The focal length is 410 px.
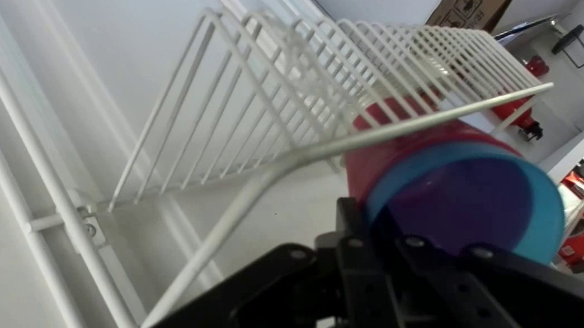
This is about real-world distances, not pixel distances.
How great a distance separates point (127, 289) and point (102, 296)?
14mm

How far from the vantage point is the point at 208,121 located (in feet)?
0.97

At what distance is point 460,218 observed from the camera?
190 millimetres

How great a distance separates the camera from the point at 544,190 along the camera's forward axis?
162 millimetres

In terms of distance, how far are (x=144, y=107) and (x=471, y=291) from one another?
23.8 cm

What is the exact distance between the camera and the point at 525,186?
0.542ft

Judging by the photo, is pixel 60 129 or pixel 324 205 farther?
pixel 324 205

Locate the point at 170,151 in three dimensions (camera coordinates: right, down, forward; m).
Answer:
(-0.078, -0.008, 0.261)

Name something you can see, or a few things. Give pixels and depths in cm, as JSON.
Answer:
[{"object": "pink cup", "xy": [367, 166], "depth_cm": 16.3}, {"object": "blue cup", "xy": [546, 217], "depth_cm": 16.5}]

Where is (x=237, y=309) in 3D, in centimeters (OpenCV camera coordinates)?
(-1.3, 3.4, 9.4)

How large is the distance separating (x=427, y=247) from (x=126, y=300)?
14.0 cm

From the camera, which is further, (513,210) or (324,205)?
(324,205)

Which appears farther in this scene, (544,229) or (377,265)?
(544,229)

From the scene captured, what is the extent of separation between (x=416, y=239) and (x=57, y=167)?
186mm

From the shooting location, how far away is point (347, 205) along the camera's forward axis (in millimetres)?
158

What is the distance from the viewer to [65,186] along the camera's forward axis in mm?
209

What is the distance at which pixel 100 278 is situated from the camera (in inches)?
7.16

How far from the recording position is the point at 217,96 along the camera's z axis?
0.32 meters
